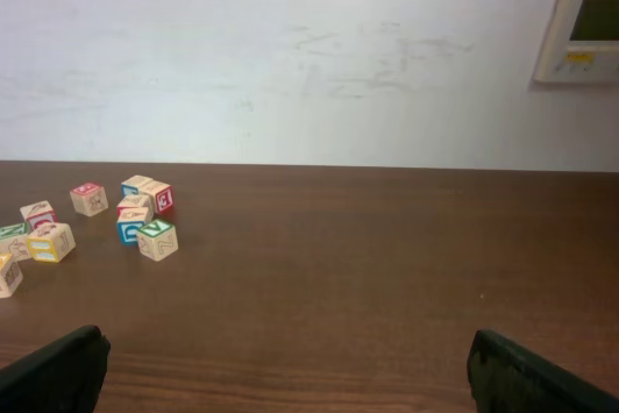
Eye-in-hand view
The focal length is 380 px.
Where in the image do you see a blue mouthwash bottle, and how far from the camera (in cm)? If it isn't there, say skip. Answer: skip
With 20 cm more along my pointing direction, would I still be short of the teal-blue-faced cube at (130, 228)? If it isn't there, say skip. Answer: Yep.
